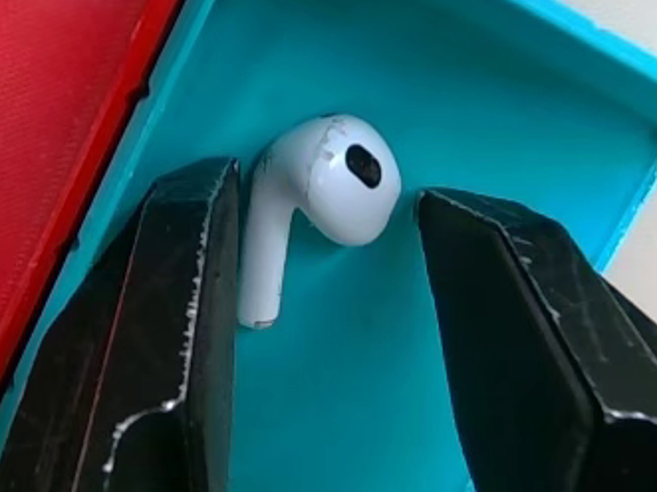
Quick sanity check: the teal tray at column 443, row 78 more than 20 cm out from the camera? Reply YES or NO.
NO
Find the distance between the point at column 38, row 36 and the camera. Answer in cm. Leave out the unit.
9.0
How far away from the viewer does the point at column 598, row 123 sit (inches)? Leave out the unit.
4.3
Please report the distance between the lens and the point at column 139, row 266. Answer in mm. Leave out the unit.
70
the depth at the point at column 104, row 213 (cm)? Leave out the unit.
7.0
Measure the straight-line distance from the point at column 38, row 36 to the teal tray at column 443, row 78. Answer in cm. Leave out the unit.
5.1
